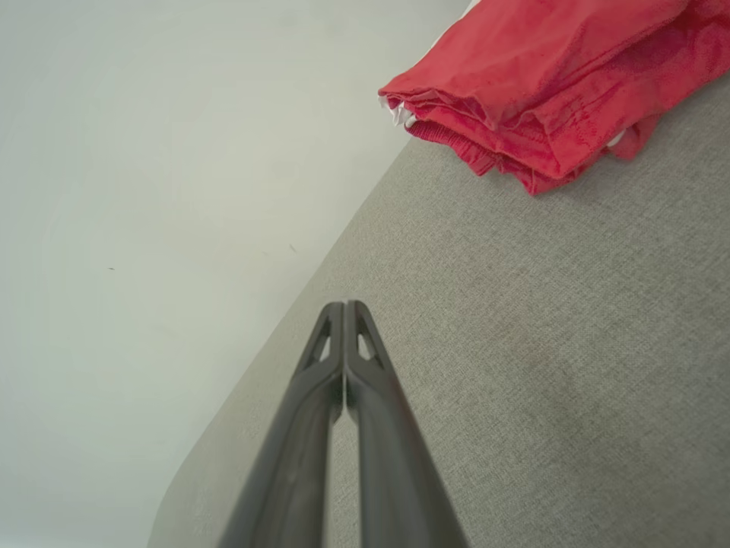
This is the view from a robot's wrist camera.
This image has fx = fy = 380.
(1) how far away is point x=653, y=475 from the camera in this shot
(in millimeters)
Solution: 129 mm, roughly.
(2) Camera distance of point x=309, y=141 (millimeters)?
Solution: Roughly 597 mm.
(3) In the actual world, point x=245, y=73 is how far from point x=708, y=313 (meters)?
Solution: About 0.588 m, straight-line.
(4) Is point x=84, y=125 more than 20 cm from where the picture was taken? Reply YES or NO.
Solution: YES
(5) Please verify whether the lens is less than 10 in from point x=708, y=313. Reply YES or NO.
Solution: YES
